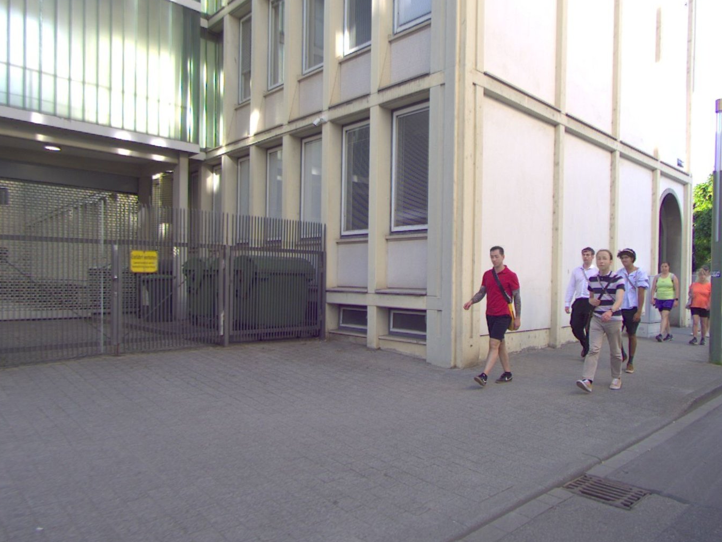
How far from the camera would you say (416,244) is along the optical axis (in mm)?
8721

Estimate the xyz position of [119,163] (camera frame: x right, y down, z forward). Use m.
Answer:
(-6.50, -2.79, 14.09)

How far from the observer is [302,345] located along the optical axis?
8.87 metres

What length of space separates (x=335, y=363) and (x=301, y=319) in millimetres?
2225

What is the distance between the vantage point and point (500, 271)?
717cm

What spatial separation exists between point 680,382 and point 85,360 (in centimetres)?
808

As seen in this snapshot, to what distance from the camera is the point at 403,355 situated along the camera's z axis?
8477 mm

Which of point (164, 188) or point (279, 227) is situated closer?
point (279, 227)

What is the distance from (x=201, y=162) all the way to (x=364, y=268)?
6514 millimetres

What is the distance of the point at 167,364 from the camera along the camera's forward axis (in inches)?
272

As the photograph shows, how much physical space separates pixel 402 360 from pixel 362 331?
146cm

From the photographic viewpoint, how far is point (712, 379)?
25.3 feet

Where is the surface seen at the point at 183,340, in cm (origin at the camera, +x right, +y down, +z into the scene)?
(-291, 109, 854)

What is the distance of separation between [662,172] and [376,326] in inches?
377

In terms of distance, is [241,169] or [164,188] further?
[164,188]

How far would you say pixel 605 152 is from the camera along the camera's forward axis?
38.3ft

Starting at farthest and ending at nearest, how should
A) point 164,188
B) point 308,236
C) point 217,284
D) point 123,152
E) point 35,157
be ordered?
1. point 164,188
2. point 35,157
3. point 123,152
4. point 308,236
5. point 217,284

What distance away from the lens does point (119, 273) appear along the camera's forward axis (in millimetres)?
7224

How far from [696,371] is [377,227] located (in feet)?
17.8

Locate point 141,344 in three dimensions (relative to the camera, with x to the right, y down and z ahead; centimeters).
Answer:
(-342, 111, 813)

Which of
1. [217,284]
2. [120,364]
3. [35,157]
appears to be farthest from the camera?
[35,157]

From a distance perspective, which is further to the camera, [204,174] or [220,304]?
[204,174]

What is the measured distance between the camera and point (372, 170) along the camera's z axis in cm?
914
